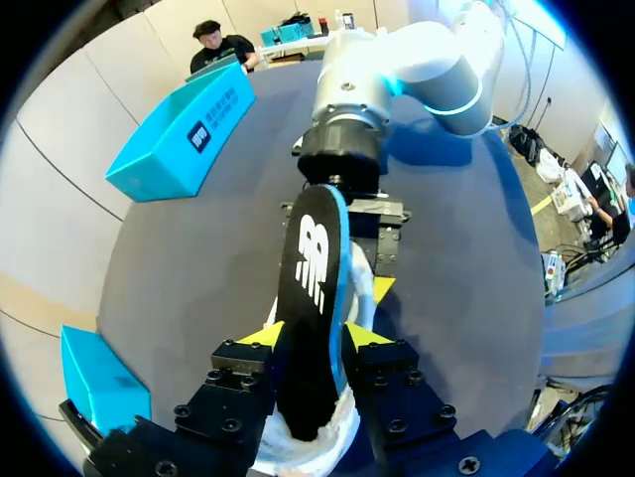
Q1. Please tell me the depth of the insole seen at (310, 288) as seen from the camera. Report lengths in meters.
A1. ~0.119 meters

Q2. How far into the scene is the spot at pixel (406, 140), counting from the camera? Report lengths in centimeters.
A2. ~32.3 centimeters

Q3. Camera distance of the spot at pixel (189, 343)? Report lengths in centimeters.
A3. ~25.4 centimeters

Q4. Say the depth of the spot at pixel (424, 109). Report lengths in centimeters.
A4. ~35.5 centimeters

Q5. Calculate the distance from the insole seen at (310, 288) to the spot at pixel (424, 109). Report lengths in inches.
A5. ~18.6 inches

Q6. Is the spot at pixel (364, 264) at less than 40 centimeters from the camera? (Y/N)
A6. Y

